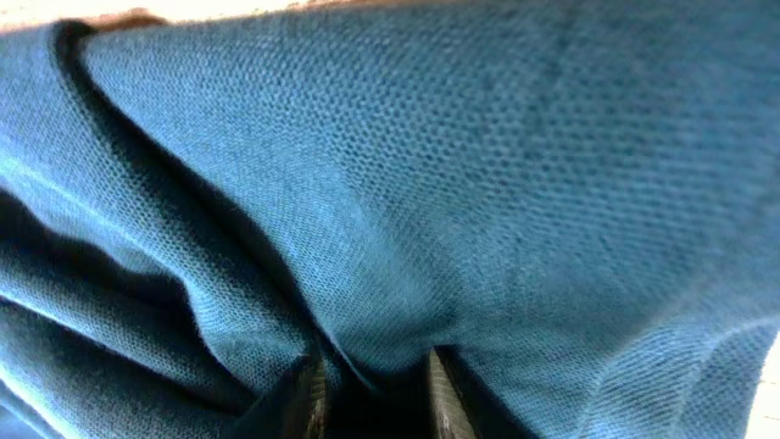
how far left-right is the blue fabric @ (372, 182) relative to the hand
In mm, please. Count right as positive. -2
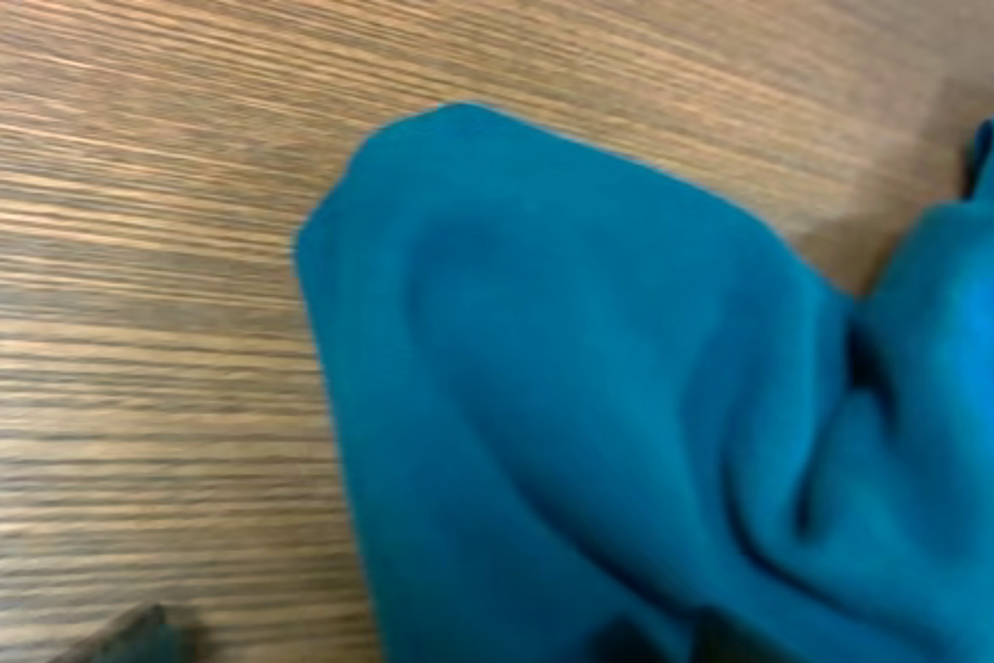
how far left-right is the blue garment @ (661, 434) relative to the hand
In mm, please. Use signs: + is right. 40
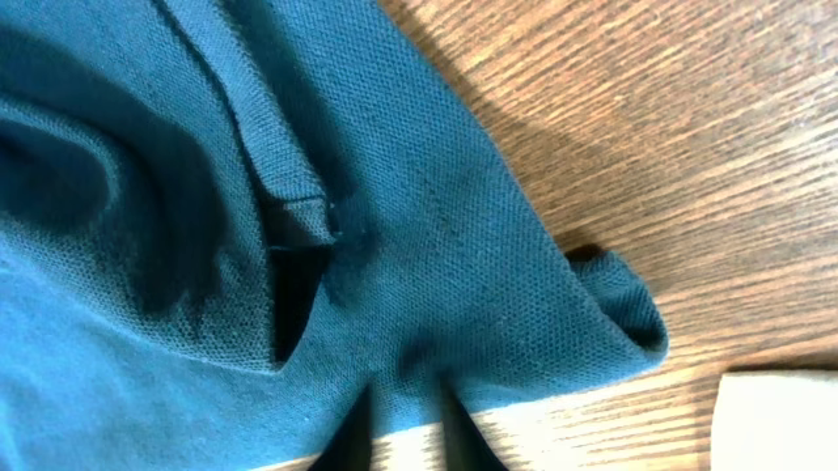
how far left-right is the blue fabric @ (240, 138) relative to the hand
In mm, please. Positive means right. -40
